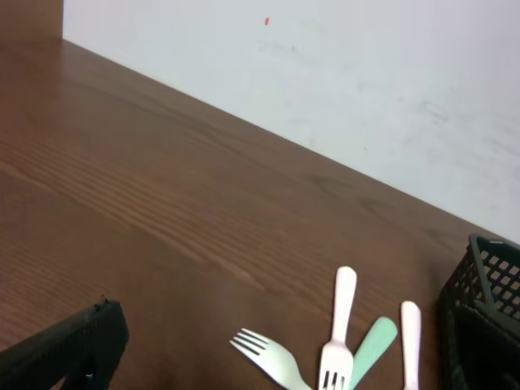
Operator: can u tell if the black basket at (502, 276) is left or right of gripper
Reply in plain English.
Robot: Right, no doubt.
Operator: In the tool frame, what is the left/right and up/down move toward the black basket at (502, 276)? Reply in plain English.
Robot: The gripper should go 9.1 in right and 6.8 in down.
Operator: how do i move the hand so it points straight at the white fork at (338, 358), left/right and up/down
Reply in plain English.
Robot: Roughly 1.8 in right and 7.3 in down.
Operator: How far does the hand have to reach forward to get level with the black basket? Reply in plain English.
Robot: I'd say 9.0 in.
